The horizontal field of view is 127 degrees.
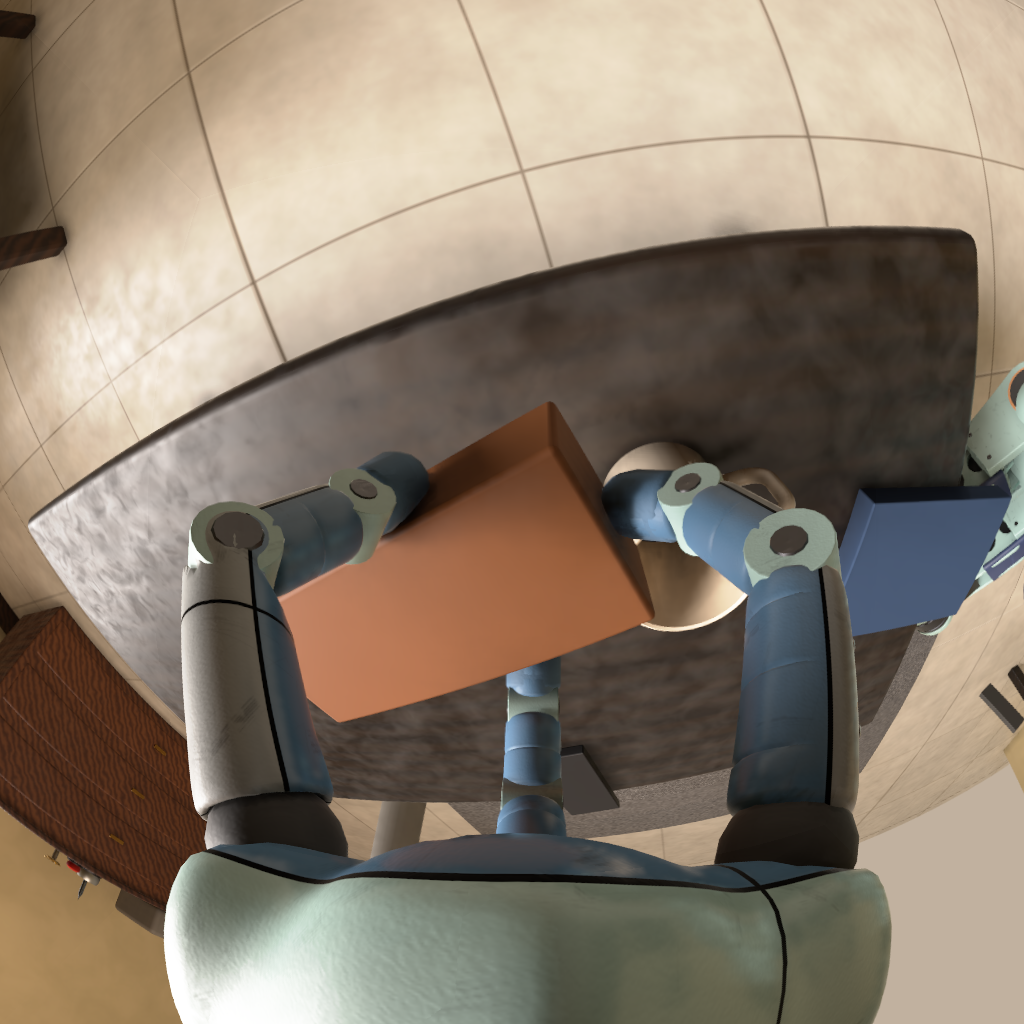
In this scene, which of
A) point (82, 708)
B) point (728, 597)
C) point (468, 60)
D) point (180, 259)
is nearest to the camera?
point (728, 597)

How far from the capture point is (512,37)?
0.444 m

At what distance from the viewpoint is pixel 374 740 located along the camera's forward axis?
54.7 centimetres

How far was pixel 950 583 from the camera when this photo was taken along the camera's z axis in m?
0.330

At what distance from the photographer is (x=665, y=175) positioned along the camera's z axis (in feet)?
1.831

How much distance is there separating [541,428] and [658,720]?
0.486 metres

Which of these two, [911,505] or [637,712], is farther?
[637,712]

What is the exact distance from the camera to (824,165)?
1.635 feet

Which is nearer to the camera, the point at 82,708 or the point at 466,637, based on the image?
the point at 466,637

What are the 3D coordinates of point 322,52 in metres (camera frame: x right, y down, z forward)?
(-0.313, -0.759, 0.446)

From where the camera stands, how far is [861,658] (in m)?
0.427

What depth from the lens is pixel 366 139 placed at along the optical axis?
545 mm

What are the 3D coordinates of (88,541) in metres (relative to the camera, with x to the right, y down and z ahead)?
(-0.523, 0.036, 0.402)

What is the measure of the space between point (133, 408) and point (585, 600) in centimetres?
116.4

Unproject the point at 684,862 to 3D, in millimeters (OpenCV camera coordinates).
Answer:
(1106, 2247, 2230)

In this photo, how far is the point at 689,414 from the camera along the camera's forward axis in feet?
0.968

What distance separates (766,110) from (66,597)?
2553 mm

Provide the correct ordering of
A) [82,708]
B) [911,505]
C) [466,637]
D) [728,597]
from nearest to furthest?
[466,637] < [728,597] < [911,505] < [82,708]

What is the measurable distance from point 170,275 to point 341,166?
416 mm

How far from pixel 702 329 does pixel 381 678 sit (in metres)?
0.267

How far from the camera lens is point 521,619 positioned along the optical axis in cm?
12.5

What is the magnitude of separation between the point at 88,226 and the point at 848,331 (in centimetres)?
131.2
